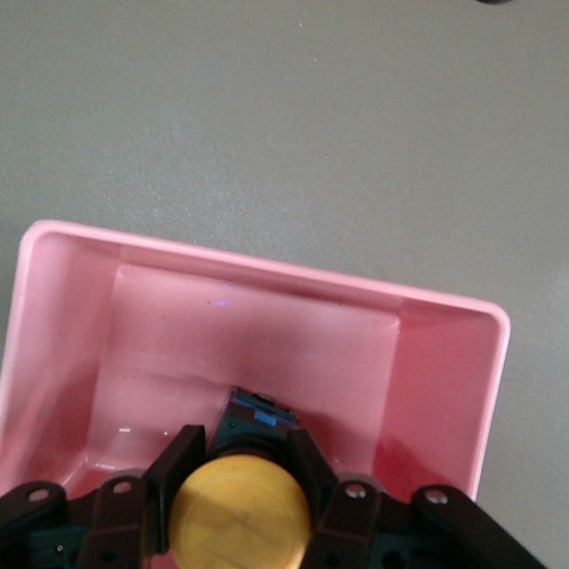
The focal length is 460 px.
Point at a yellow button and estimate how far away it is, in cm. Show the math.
Pixel: (241, 515)
Edge pixels: (171, 512), (308, 512)
Span in pixels = 308 - 171 = 137 px
Actual span ~ 3.7 cm
Depth = focal length * actual span / span in pixels = 460 * 3.7 / 137 = 12.4 cm
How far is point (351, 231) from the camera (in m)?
0.204
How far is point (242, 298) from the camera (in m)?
0.199
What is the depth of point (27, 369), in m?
0.135
